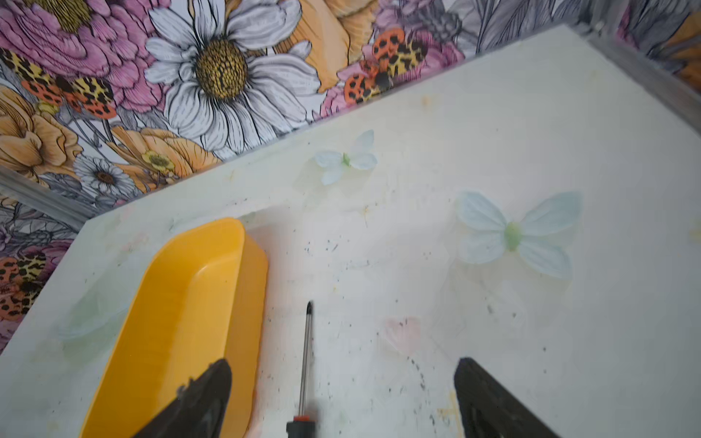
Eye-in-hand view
> Give the depth of the spot at pixel <342, 232> relative to the camera. Answer in a sentence.
The z-distance from the camera to the spot at pixel <342, 232> is 0.314 m.
> Give the depth of the spot at pixel <152, 240> relative to the camera. Answer in a sentence.
The z-distance from the camera to the spot at pixel <152, 240> is 0.485 m.
> Give the depth of the spot at pixel <165, 252> relative to the camera. Answer in a sentence.
The z-distance from the camera to the spot at pixel <165, 252> is 0.338 m.
> Give the depth of the spot at pixel <515, 351> relative to the camera. Answer in a sentence.
The z-distance from the camera to the spot at pixel <515, 351> is 0.195 m.
> Give the depth of the spot at pixel <82, 347> relative to the camera. Answer in a sentence.
The z-distance from the camera to the spot at pixel <82, 347> is 0.413 m.
> Give the depth of the spot at pixel <115, 127> relative to the camera. Answer in a sentence.
The z-distance from the camera to the spot at pixel <115, 127> is 0.510 m.
> Is distance camera to the spot at pixel <575, 408> smaller than 0.08 m?
No
> I need the actual distance from the spot at pixel <515, 351> to the spot at pixel <575, 408>, not the on-screen one. Answer in a sentence.
Measured point to point, the spot at pixel <515, 351> and the spot at pixel <575, 408> are 0.043 m apart.
